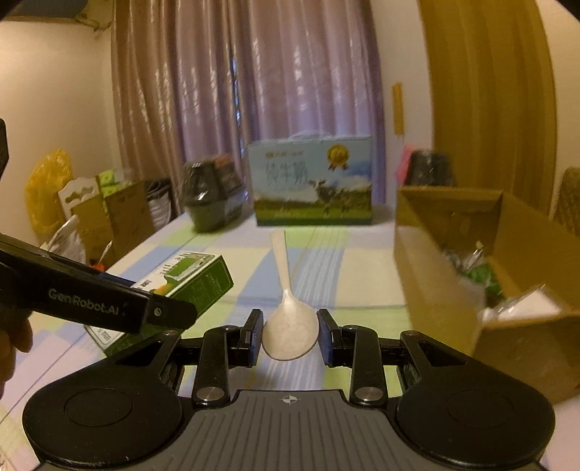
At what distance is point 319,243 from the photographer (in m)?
0.543

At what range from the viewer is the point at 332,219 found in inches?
23.83

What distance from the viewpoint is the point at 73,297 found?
0.269 feet

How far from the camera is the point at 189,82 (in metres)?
1.366

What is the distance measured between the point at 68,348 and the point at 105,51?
2291 millimetres

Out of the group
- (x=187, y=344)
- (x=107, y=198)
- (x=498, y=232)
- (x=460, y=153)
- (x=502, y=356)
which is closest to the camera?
(x=187, y=344)

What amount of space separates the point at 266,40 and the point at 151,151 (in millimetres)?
1063

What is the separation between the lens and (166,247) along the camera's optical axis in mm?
592

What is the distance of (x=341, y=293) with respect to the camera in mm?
388

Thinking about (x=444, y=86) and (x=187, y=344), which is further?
(x=444, y=86)

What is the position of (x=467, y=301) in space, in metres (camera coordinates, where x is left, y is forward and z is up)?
(-0.111, 0.139, -0.031)

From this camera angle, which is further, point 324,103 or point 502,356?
point 324,103

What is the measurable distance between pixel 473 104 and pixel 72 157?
2136mm

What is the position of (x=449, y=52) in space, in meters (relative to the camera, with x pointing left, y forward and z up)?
(-0.441, 0.494, 0.542)

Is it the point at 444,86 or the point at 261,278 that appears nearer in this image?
the point at 261,278

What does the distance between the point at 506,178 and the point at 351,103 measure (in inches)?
37.27

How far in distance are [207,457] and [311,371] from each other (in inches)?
9.75

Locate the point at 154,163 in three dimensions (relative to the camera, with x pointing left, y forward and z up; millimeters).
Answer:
(937, 1676, 610)

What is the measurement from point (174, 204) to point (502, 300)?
1.773 meters

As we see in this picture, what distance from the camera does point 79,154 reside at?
4.527 ft

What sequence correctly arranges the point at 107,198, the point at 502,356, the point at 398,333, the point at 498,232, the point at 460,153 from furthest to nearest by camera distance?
the point at 107,198 → the point at 460,153 → the point at 498,232 → the point at 398,333 → the point at 502,356

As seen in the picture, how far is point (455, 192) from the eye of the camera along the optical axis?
378 mm

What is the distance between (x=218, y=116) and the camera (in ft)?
4.706
